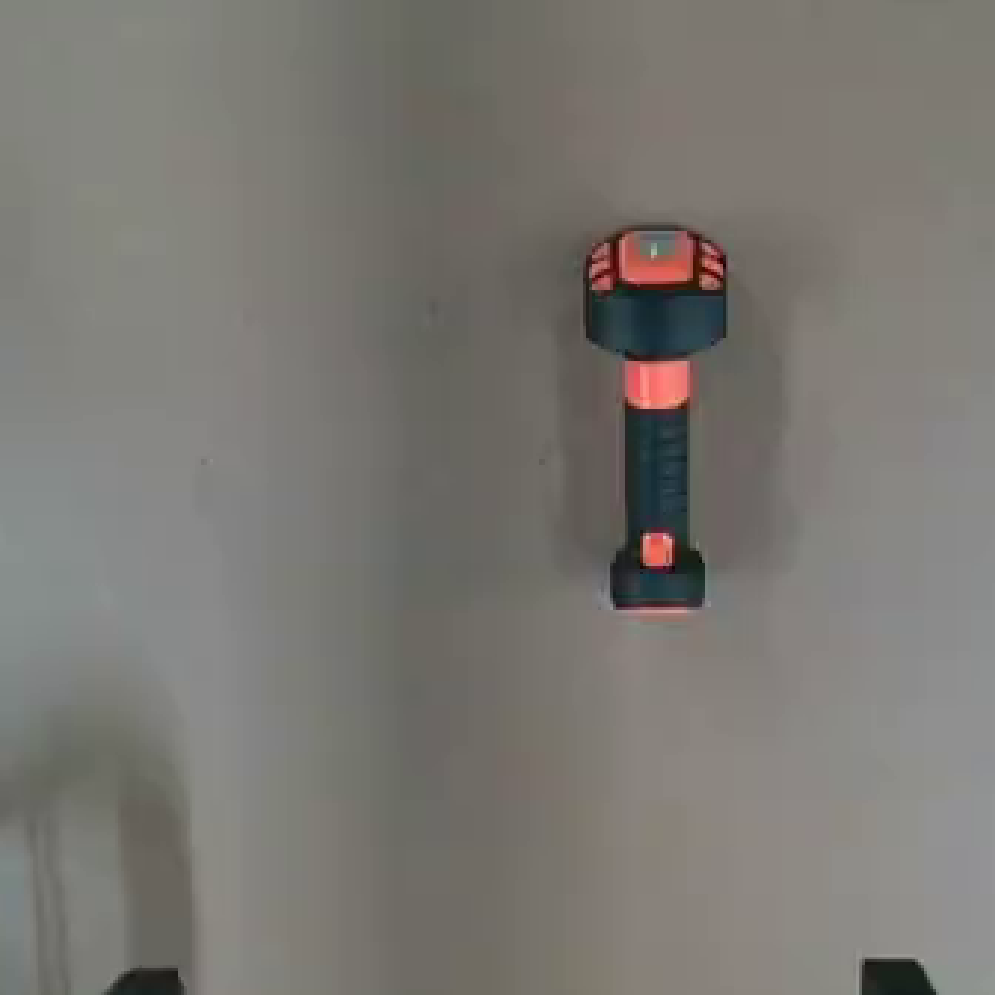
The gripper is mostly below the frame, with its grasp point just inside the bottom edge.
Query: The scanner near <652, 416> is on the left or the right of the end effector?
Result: Right.
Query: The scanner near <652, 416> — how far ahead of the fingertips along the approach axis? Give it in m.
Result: 0.405m.
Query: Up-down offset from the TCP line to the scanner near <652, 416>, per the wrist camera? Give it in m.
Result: Up 0.081m.
